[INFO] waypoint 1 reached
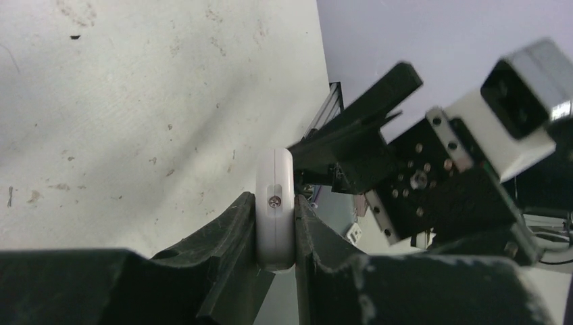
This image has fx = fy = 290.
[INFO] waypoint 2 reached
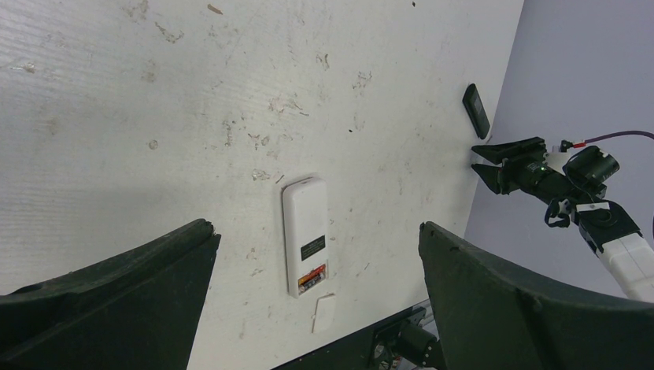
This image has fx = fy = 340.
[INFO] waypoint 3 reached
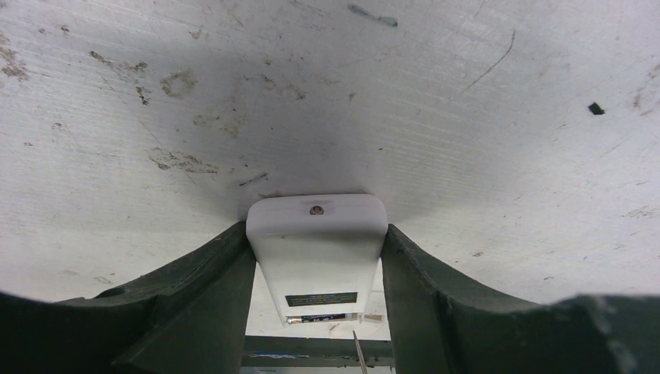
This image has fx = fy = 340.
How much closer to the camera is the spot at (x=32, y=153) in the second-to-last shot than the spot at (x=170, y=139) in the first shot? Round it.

0.09 metres

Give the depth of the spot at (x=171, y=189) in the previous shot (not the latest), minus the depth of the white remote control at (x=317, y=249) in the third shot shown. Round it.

0.12 metres

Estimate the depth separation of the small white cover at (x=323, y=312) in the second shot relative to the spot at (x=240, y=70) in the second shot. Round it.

0.16 metres

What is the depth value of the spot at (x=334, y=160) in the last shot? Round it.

0.12 metres

